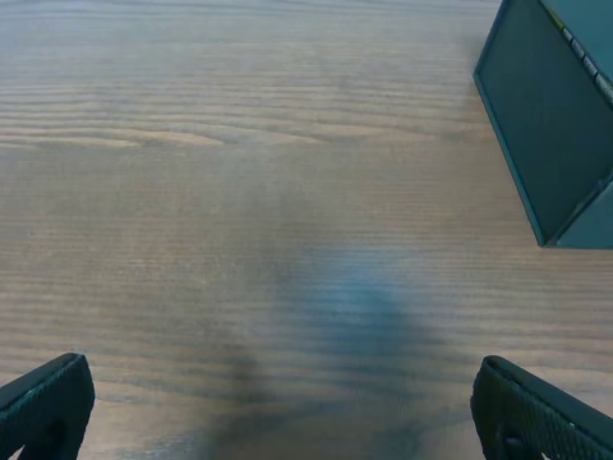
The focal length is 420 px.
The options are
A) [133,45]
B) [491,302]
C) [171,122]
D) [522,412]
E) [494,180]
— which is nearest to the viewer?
[522,412]

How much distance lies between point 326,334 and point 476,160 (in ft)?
0.562

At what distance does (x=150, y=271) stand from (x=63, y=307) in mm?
49

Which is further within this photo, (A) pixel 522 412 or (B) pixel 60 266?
(B) pixel 60 266

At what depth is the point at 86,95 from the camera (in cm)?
33.0

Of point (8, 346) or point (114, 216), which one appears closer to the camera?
point (8, 346)

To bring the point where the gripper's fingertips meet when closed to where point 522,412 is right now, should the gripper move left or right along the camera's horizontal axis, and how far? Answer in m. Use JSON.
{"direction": "right", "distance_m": 0.047}

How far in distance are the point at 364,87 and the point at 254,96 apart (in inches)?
3.58

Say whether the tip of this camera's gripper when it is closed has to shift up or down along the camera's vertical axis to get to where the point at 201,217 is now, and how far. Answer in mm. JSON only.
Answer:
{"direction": "up", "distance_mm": 42}

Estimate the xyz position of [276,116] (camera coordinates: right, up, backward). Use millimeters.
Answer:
(-24, 87, -320)

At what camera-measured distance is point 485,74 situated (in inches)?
13.11

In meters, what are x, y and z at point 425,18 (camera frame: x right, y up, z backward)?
(0.118, 0.211, -0.420)

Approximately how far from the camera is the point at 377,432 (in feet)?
0.623

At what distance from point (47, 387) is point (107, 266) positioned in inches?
6.75

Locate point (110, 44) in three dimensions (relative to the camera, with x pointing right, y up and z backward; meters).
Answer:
(-0.184, 0.175, -0.376)

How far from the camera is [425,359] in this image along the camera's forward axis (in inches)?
8.33

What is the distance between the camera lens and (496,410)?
0.290 ft

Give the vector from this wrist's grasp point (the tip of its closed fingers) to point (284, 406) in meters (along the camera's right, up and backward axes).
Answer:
(-0.004, -0.049, -0.099)

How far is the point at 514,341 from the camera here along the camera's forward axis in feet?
0.721

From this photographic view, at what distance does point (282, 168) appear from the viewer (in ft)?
0.944

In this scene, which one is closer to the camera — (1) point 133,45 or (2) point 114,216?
(2) point 114,216

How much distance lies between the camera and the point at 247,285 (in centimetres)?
23.1

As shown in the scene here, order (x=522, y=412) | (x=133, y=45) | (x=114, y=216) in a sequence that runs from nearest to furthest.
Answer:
1. (x=522, y=412)
2. (x=114, y=216)
3. (x=133, y=45)

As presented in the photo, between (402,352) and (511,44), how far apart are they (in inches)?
8.76

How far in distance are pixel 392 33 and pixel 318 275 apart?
0.277 meters

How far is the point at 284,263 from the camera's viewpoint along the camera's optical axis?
9.50 inches

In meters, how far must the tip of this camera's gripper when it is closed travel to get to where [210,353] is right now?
0.124
